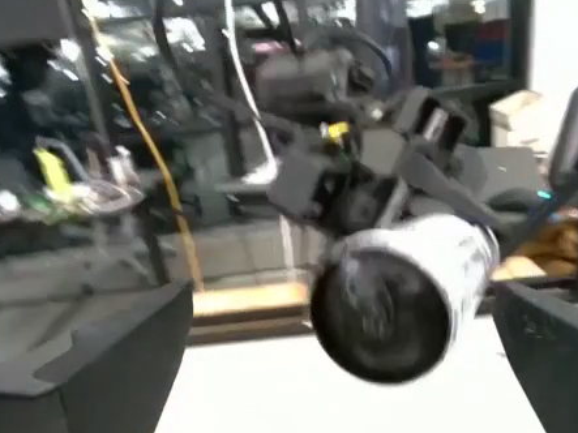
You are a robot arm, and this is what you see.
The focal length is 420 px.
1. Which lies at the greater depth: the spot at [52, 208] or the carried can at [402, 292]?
spot at [52, 208]
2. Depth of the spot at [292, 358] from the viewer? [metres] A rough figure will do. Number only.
0.62
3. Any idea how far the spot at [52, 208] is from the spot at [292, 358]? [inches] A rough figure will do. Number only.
65
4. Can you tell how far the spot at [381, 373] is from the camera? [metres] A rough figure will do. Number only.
0.16
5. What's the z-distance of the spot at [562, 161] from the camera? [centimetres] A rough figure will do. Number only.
126
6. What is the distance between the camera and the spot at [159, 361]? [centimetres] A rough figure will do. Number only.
9
